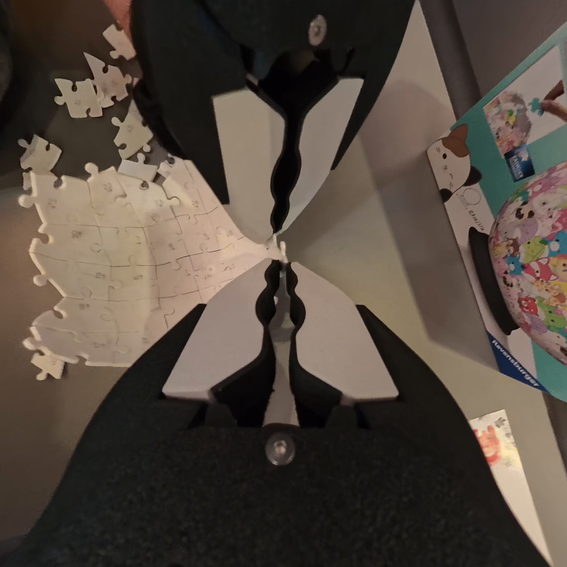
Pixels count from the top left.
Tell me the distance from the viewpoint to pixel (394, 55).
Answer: Roughly 91 mm
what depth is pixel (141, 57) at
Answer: Roughly 60 mm
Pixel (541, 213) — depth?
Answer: Roughly 127 mm
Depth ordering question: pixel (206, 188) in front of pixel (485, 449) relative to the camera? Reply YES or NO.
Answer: YES
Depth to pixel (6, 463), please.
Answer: Roughly 190 mm
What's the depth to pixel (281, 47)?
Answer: Roughly 66 mm
